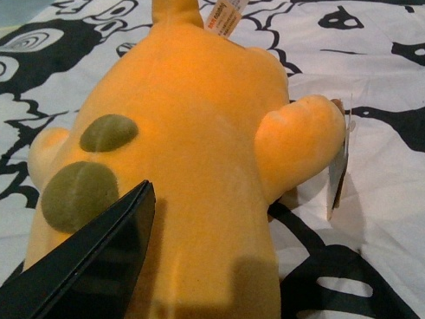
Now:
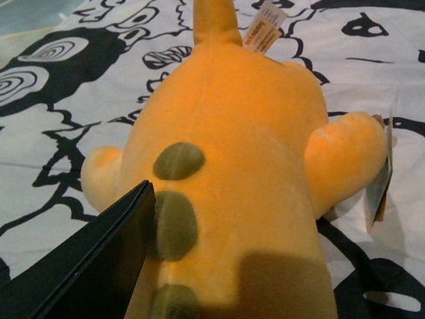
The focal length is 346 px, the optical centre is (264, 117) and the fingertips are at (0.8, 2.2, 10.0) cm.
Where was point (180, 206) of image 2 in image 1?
[97, 177]
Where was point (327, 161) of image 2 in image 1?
[279, 143]
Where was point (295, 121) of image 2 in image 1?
[248, 102]
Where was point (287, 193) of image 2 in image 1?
[230, 172]
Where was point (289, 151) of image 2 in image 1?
[237, 131]
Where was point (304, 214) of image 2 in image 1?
[248, 194]
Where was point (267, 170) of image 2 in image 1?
[207, 147]
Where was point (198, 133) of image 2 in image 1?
[136, 108]
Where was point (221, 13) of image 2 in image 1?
out of view
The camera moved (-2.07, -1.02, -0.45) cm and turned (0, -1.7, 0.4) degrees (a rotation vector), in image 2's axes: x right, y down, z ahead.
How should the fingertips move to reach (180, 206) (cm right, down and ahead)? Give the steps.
Same point in image 1: (97, 177)
Lens distortion: small
With the camera's turn undone = (97, 177) rotated by (0, 1.7, -0.4) degrees = (110, 177)
Parallax in x = 110 − 180 = -70 px
Pixels from centre = 110 − 264 = -154 px
Depth = (focal length × move right − pixels from centre × move ahead) / parallax = (346 × (-2.07) − (-154) × (-0.45)) / (-70) = (-716.22 − 69.3) / (-70) = -785.52 / (-70) = 11.2 cm
Right of the camera = (x − centre x) × depth / focal length = (180 − 264) × 11.2 / 346 = -2.7 cm
Down from the camera = (y − centre y) × depth / focal length = (206 − 117) × 11.2 / 346 = 2.9 cm
From the fingertips = (right, down, depth) − fingertips = (-2.7, 2.9, 11.2) − (0.8, 2.2, 10.0) = (-3.5, 0.7, 1.2) cm
Would the fingertips close on that exact spot? maybe
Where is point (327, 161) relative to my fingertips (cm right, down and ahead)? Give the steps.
Same point in image 1: (279, 143)
Lens distortion: small
With the camera's turn undone = (279, 143) rotated by (0, 1.7, -0.4) degrees = (289, 143)
Parallax in x = 289 − 327 = -38 px
Pixels from centre = 289 − 264 = 25 px
Depth = (focal length × move right − pixels from centre × move ahead) / parallax = (346 × (-2.07) − 25 × (-0.45)) / (-38) = (-716.22 − (-11.25)) / (-38) = -704.97 / (-38) = 18.6 cm
Right of the camera = (x − centre x) × depth / focal length = (327 − 264) × 18.6 / 346 = 3.4 cm
Down from the camera = (y − centre y) × depth / focal length = (161 − 117) × 18.6 / 346 = 2.4 cm
From the fingertips = (right, down, depth) − fingertips = (3.4, 2.4, 18.6) − (0.8, 2.2, 10.0) = (2.6, 0.2, 8.6) cm
Would the fingertips close on that exact spot? no
